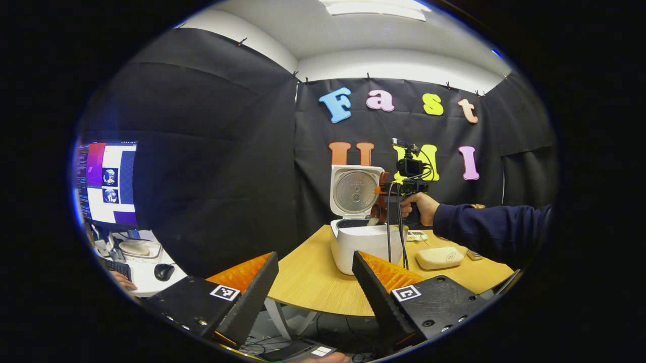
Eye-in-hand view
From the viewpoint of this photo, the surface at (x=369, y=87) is 1.040 m away.
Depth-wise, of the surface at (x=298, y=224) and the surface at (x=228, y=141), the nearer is the surface at (x=228, y=141).
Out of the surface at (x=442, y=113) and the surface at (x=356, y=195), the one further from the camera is the surface at (x=442, y=113).
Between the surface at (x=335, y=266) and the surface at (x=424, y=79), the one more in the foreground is the surface at (x=335, y=266).
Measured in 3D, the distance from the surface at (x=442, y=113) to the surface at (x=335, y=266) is 1.369 m.
